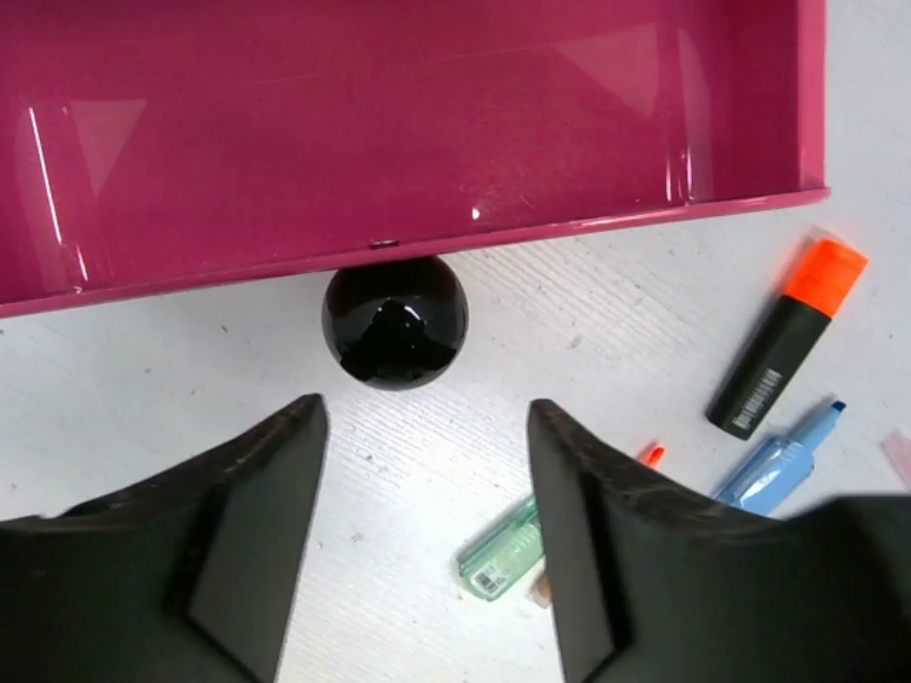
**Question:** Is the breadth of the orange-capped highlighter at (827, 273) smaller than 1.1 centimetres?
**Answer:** no

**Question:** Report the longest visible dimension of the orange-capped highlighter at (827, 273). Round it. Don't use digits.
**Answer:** ten centimetres

